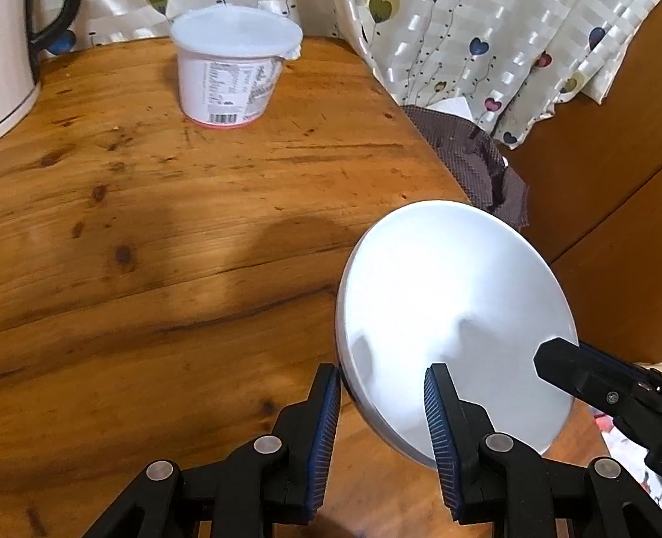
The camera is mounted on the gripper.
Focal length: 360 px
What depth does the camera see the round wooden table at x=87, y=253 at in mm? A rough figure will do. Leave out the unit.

213

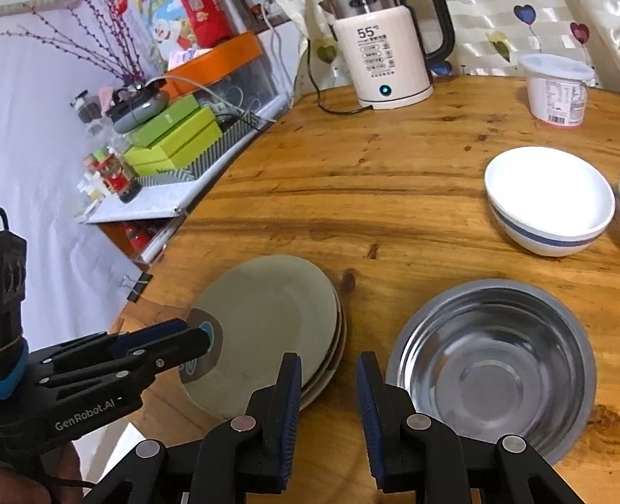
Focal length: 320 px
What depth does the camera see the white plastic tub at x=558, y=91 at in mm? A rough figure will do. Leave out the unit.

278

